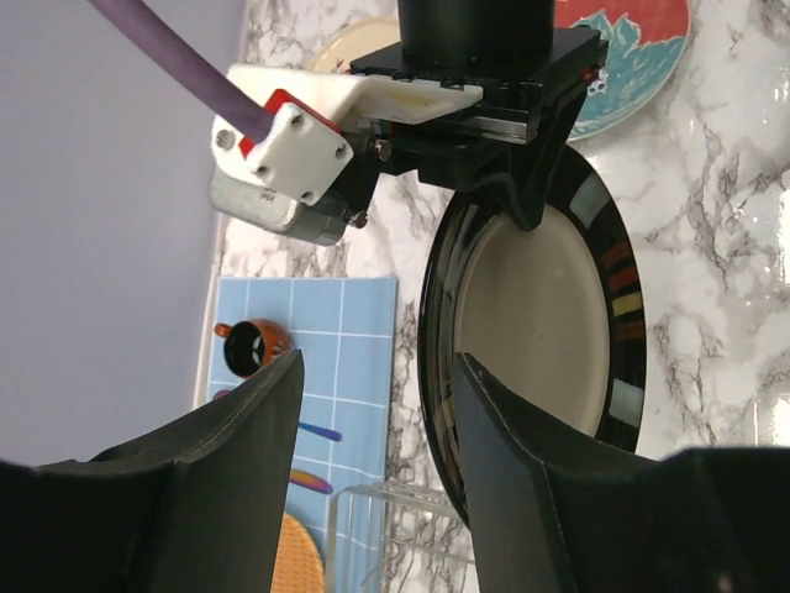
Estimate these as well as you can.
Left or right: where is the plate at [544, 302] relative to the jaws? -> right
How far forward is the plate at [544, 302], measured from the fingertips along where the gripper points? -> 101 mm
